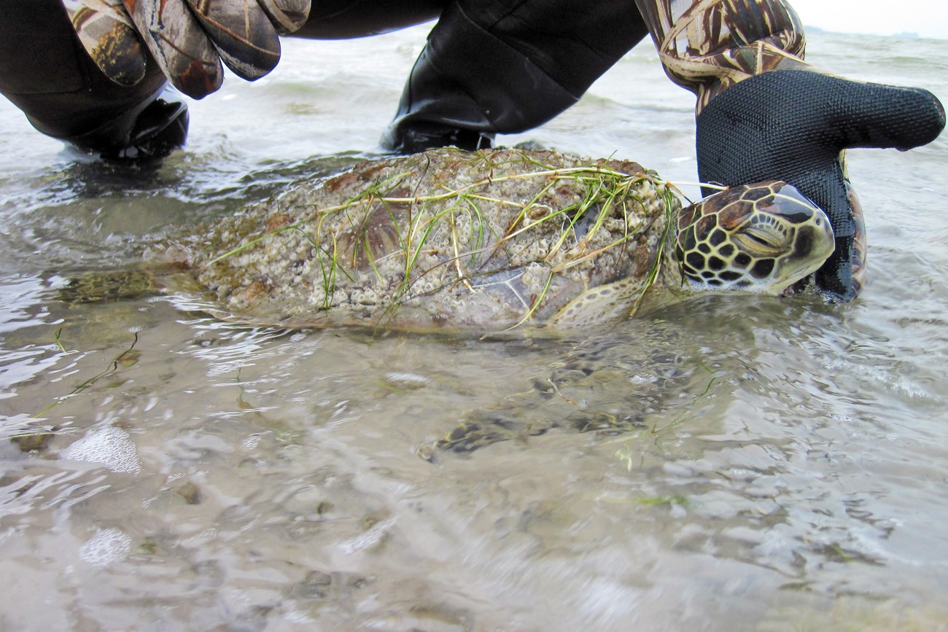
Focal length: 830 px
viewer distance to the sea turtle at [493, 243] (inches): 24.8
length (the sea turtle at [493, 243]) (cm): 51.0
